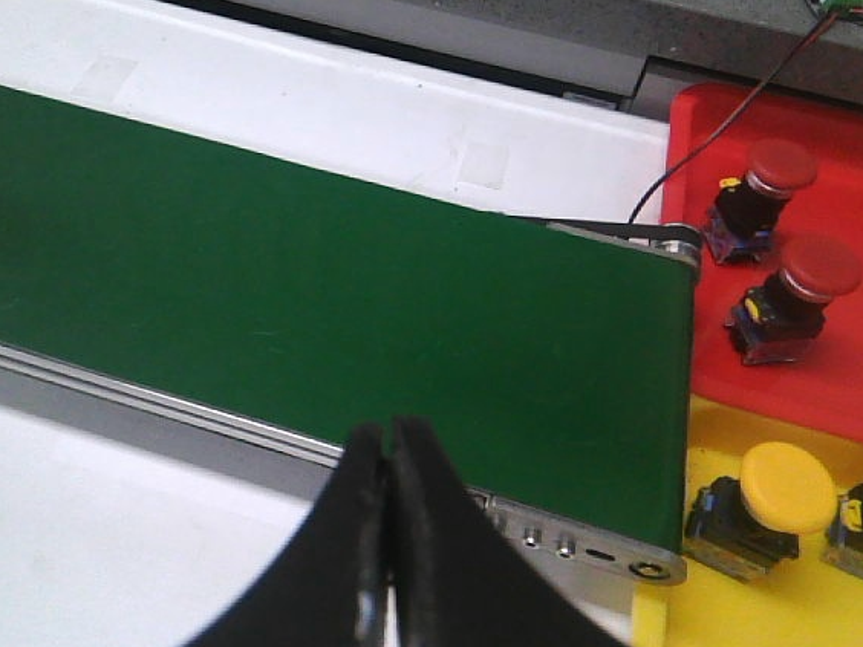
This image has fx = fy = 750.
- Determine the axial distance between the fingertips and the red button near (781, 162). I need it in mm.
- roughly 315 mm
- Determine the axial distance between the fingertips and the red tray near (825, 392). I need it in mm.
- roughly 271 mm
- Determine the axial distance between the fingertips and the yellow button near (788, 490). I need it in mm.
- roughly 157 mm
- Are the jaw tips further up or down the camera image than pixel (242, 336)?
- down
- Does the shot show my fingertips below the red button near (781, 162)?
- yes
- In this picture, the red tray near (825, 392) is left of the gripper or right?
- right
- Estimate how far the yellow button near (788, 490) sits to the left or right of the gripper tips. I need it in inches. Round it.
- 6 in right
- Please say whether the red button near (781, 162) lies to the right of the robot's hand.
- yes
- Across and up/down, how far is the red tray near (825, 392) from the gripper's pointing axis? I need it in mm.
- 237 mm right and 136 mm down
